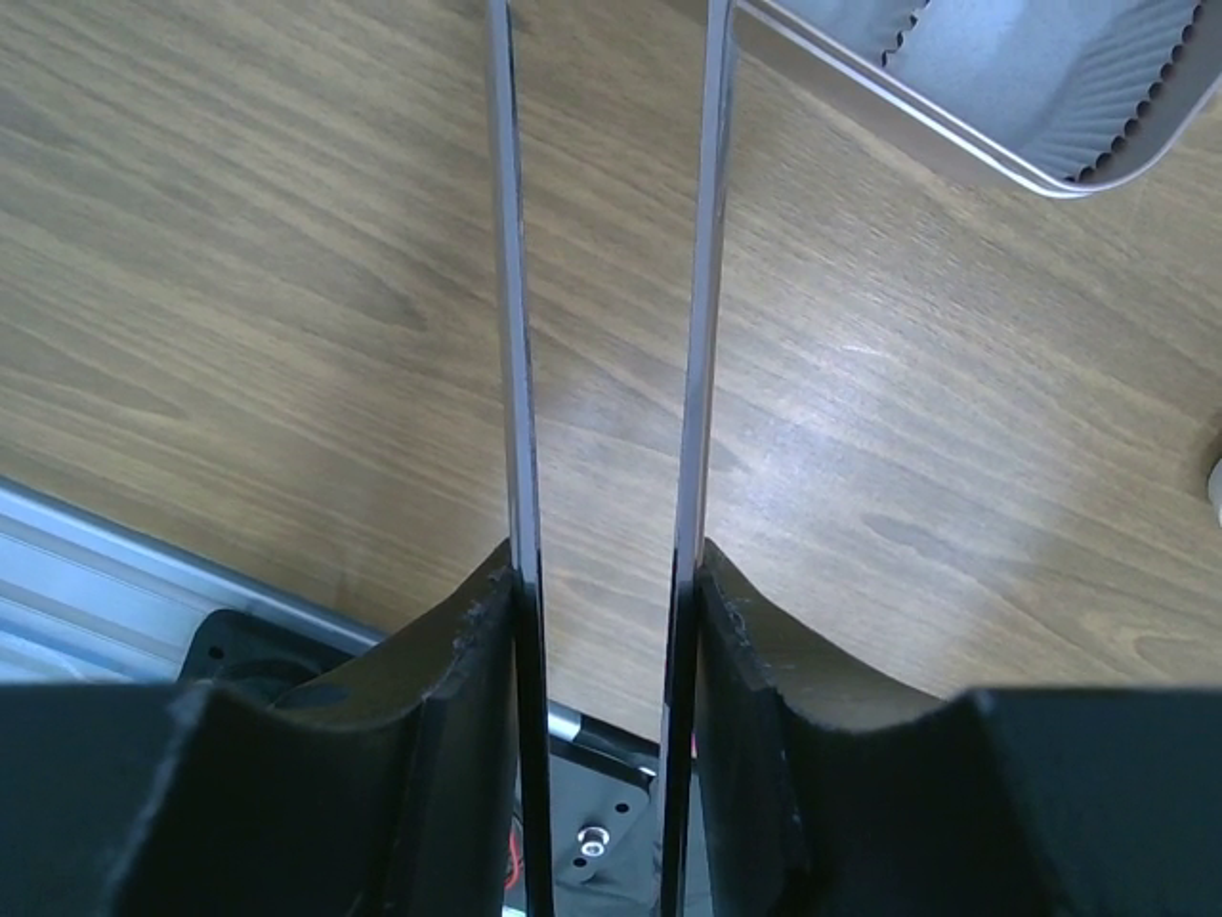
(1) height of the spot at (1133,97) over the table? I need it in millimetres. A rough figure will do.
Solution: 32 mm
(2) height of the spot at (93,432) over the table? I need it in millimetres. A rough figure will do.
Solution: 0 mm
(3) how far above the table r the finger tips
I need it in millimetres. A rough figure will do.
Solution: 115 mm
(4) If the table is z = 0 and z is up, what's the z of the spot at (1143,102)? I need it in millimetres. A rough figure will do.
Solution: 35 mm
